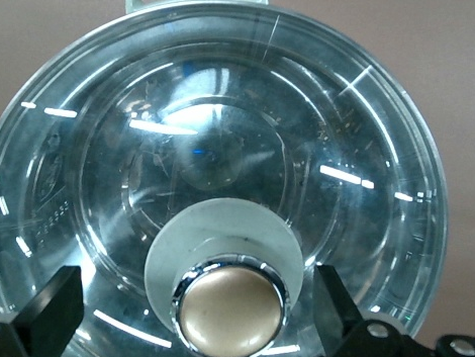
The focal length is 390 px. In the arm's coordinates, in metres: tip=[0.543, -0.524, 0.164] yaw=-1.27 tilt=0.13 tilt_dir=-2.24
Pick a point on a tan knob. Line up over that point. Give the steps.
Tan knob: at (230, 308)
Where the gripper would land: (198, 273)
Gap right in the image ~ 0.011 m
Gap up in the image ~ 0.004 m
Image right, in the arm's axes = (cos(yaw), sin(yaw)) = (cos(-1.27), sin(-1.27)) = (0.296, -0.955)
Image up, in the arm's axes = (-sin(yaw), cos(yaw)) = (0.955, 0.296)
Move = gap right * image right + gap up * image up = 0.011 * (0.296, -0.955) + 0.004 * (0.955, 0.296) = (0.007, -0.009) m
New position = tip + move = (0.543, -0.524) + (0.007, -0.009) = (0.550, -0.533) m
Distance to move = sqrt(0.007**2 + (-0.009)**2) = 0.011 m
Lined up before the move (within 0.02 m)? 0.011 < 0.02, so yes
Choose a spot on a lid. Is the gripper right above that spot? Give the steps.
Lid: at (349, 166)
Where the gripper would land: (198, 273)
Gap right in the image ~ 0.082 m
Gap up in the image ~ 0.030 m
Image right, in the arm's axes = (cos(yaw), sin(yaw)) = (cos(-1.27), sin(-1.27)) = (0.296, -0.955)
Image up, in the arm's axes = (-sin(yaw), cos(yaw)) = (0.955, 0.296)
Move = gap right * image right + gap up * image up = 0.082 * (0.296, -0.955) + 0.030 * (0.955, 0.296) = (0.053, -0.069) m
New position = tip + move = (0.543, -0.524) + (0.053, -0.069) = (0.596, -0.593) m
Distance to move = sqrt(0.053**2 + (-0.069)**2) = 0.087 m
Lined up (within 0.02 m)? 0.087 >= 0.02, so no
